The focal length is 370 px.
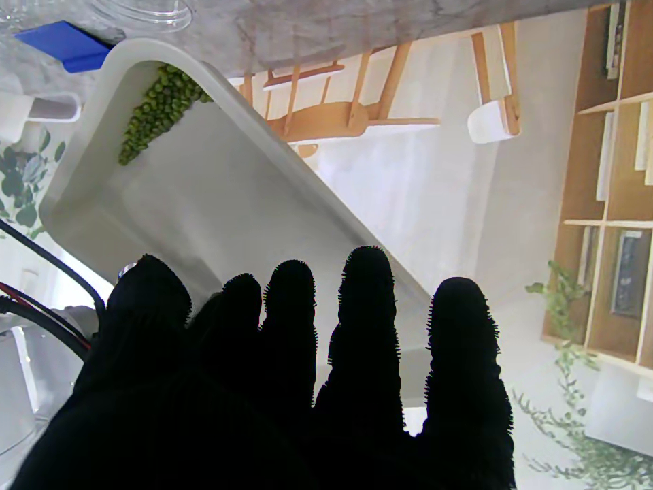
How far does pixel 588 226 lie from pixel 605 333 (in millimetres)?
97

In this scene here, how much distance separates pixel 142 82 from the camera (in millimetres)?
176

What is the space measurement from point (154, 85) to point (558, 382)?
1.343 feet

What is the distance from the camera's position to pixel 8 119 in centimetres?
88.9

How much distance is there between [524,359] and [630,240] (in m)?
0.14

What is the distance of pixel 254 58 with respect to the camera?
1.847 ft

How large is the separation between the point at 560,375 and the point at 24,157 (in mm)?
1196

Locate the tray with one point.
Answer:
(233, 198)

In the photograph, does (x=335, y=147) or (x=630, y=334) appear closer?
(x=630, y=334)

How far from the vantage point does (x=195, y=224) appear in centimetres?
26.2

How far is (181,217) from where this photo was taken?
0.26 metres

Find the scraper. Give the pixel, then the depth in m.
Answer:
(69,45), 0.490 m

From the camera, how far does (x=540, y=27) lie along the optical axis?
1.431 ft

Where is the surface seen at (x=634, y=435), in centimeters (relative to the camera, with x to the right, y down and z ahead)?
(25.8, 16.1, 34.4)

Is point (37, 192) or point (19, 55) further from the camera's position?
point (37, 192)

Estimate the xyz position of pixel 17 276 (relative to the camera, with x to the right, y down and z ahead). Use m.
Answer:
(-0.848, 0.086, 0.913)

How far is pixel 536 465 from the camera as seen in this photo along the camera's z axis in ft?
1.22

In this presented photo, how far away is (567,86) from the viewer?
412 millimetres

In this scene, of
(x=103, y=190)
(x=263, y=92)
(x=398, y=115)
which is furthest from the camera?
(x=263, y=92)
